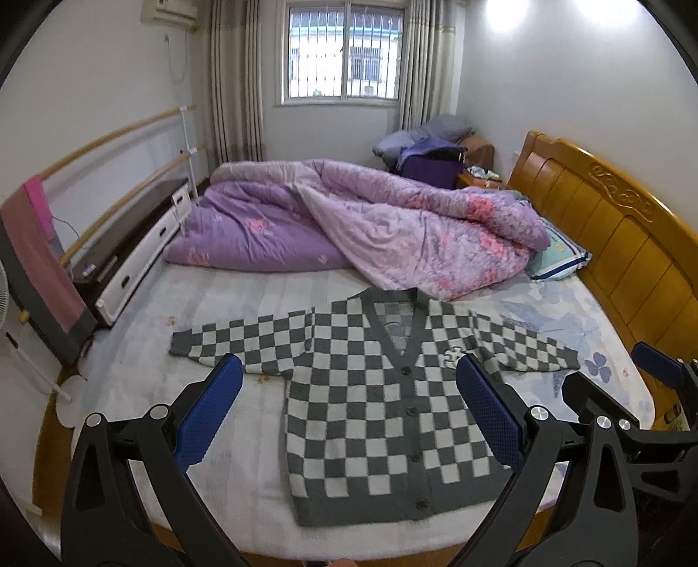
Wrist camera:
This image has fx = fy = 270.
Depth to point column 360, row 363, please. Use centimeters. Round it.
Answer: roughly 68 cm
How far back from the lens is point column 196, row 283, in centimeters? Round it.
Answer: roughly 88 cm
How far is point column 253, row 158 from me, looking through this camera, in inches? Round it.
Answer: roughly 112 in
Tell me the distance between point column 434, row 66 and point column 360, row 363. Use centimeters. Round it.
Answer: roughly 319 cm
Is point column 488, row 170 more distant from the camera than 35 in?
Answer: yes
